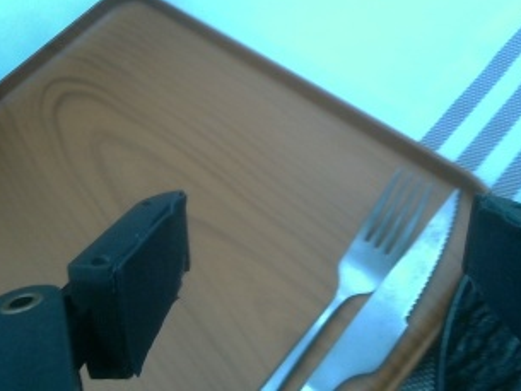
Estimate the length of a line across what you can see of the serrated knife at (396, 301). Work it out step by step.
True size ≈ 1.8 cm
Opposite edges: (378, 288), (411, 312)
Apparent size = √((411 − 378)² + (312 − 288)²) = 41 px
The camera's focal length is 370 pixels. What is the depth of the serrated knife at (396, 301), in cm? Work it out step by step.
Depth = focal length × true size / apparent size = 370 × 1.8 / 41 = 16.2 cm
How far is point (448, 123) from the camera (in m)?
0.210
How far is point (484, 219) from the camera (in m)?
0.084
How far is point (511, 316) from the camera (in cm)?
7.6
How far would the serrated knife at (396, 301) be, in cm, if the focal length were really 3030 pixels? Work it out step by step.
Depth = focal length × true size / apparent size = 3030 × 1.8 / 41 = 133.0 cm
